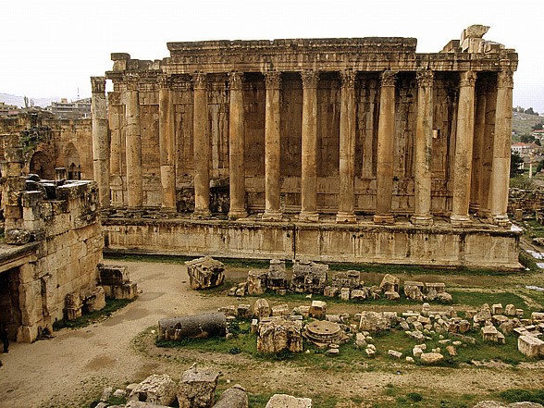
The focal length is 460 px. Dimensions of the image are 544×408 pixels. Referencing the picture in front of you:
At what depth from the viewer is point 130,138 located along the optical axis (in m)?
25.6

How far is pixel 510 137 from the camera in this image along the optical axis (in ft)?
71.5

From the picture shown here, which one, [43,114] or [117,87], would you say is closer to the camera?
[117,87]

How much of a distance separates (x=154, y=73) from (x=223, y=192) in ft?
25.2

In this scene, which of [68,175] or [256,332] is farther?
[68,175]

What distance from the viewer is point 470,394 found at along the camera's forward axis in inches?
415

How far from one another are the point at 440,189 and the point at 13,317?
20.5 m

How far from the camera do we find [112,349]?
44.3 ft

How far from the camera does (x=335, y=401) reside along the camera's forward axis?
1041 cm

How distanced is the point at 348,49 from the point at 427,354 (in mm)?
15325

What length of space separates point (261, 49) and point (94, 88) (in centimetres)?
1007

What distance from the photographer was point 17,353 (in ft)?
43.1

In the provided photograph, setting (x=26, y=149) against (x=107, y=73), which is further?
(x=26, y=149)

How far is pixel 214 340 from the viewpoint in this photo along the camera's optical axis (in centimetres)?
1376

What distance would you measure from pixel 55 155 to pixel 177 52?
54.0ft

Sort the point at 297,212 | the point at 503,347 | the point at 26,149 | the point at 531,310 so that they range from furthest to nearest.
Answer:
the point at 26,149 > the point at 297,212 > the point at 531,310 > the point at 503,347

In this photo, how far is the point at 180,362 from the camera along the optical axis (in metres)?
12.6

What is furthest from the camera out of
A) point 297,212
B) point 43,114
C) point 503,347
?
point 43,114

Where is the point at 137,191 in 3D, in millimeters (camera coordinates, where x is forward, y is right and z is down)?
(25399, -7413, -714)

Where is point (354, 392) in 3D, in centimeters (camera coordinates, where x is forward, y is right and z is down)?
(1073, 197, 447)

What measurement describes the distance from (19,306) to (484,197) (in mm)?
21435

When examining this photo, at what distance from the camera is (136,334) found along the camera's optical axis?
14.5 meters

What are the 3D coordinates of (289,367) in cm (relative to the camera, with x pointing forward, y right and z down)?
(1209, 46, 435)
